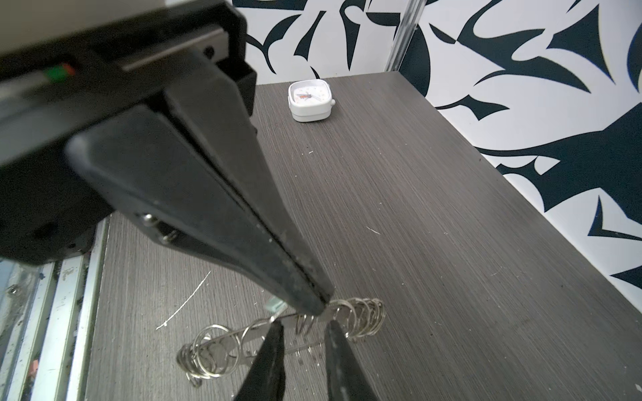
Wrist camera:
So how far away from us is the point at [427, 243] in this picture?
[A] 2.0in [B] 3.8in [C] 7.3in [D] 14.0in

[D] 14.0in

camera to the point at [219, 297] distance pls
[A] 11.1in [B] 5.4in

[A] 11.1in

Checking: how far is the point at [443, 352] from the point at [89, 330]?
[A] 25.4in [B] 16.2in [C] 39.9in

[B] 16.2in

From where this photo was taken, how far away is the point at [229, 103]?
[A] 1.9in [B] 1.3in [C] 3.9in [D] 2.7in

[D] 2.7in

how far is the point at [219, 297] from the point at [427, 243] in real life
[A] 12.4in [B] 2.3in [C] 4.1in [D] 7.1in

[A] 12.4in

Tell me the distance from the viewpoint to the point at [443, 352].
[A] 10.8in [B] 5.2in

[A] 10.8in

